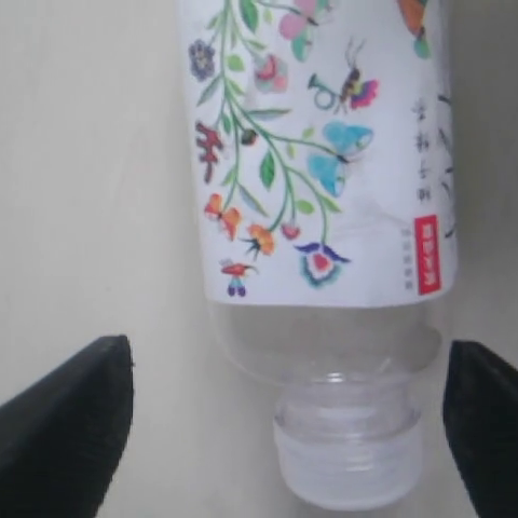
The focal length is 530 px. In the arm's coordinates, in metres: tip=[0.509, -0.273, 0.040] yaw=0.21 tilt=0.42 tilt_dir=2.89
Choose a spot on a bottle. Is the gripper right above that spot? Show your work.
Bottle: pixel (318, 97)
Where the gripper would land: (304, 368)
Error right in the image ≈ 0.005 m
Error up in the image ≈ 0.060 m
Image right, in the arm's axes = (cos(yaw), sin(yaw)) = (cos(0.21), sin(0.21)) = (0.978, 0.208)
Image up, in the arm's axes = (-sin(yaw), cos(yaw)) = (-0.208, 0.978)
Move = error right × image right + error up × image up = 0.005 × (0.978, 0.208) + 0.060 × (-0.208, 0.978) = (-0.008, 0.060) m
New position = tip + move = (0.509, -0.273) + (-0.008, 0.060) = (0.501, -0.213) m
Distance to move = √((-0.008)² + 0.060²) = 0.061 m
Lined up (within 0.02 m)? 0.061 ≥ 0.02, so no
